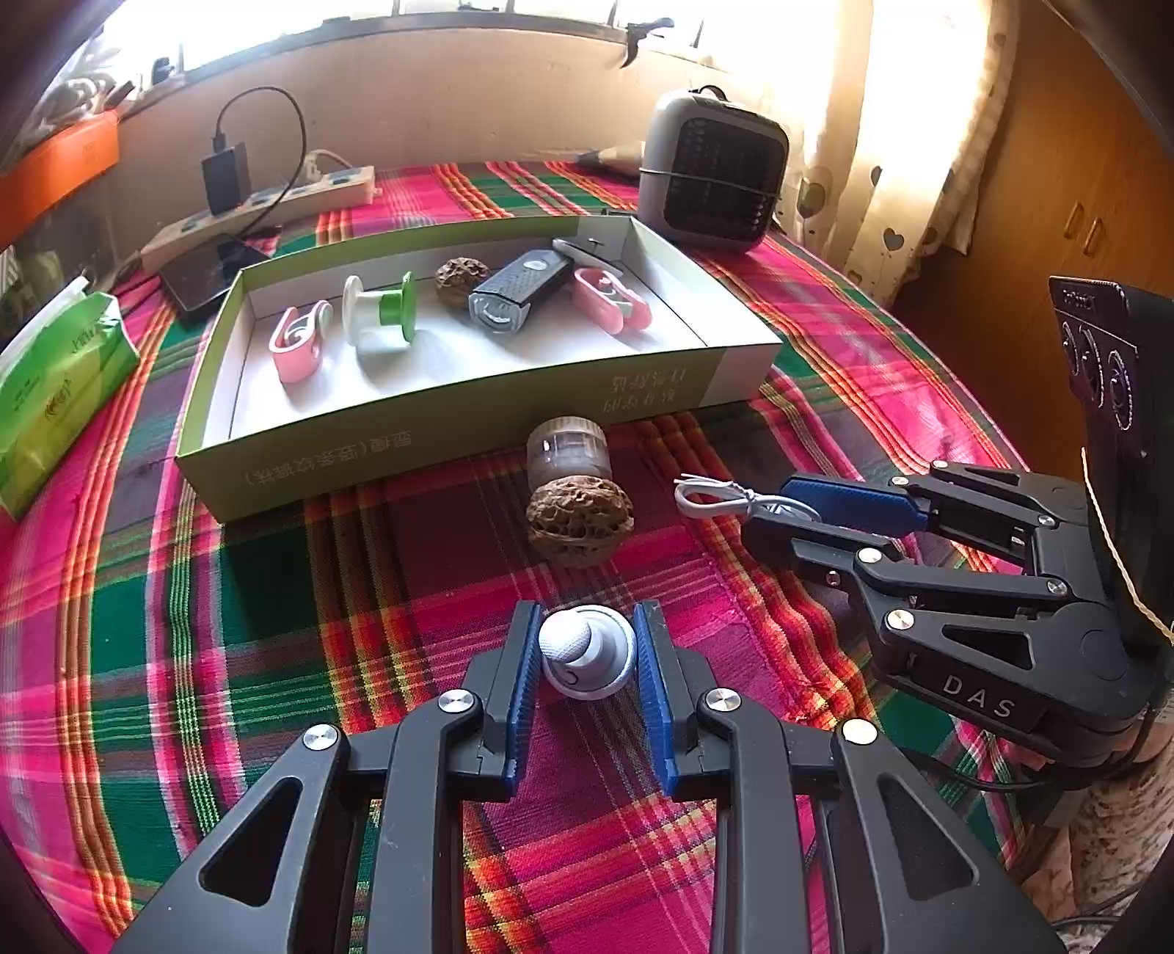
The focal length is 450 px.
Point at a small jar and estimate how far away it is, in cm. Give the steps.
Location: (567, 452)
Endpoints: (526, 457), (607, 444)
Size in the image = √((607 − 526)² + (457 − 444)²) = 82 px
True size ≈ 2.6 cm
Depth = focal length × true size / size in the image = 450 × 2.6 / 82 = 14.3 cm
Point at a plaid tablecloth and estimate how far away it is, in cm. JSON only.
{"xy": [293, 624], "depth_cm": 11.4}
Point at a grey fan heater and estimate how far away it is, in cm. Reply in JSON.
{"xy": [707, 173], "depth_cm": 26.7}
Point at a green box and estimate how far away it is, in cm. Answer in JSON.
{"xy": [469, 419], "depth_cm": 14.3}
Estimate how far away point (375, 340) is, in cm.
19.2
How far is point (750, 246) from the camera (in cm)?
32.3
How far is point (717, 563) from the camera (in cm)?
15.2
